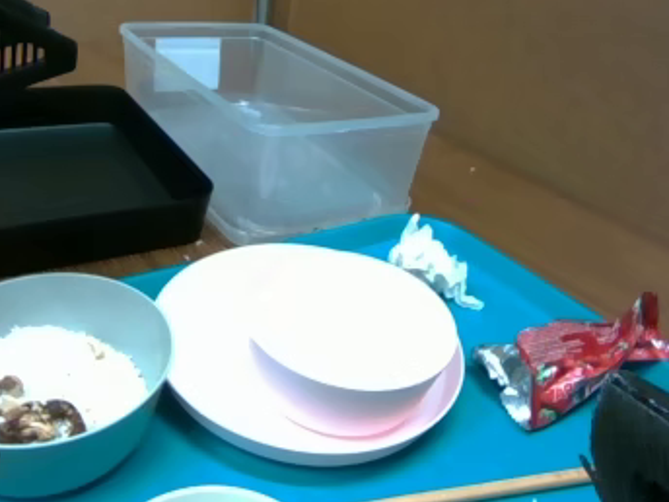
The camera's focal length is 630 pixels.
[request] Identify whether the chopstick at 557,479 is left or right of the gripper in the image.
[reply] right
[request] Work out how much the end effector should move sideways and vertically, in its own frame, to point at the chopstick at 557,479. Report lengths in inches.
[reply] 5.3 right and 8.0 down
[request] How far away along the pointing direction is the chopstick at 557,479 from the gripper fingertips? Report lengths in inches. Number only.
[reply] 6.1
